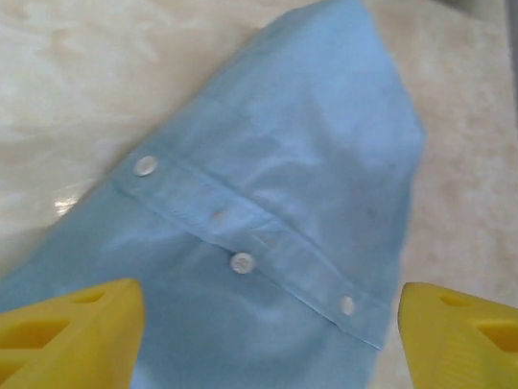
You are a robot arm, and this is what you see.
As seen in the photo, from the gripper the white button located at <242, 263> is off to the left.
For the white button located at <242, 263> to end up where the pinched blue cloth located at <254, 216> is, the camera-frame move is 0.6 cm to the right, 2.4 cm up and 0.3 cm forward.
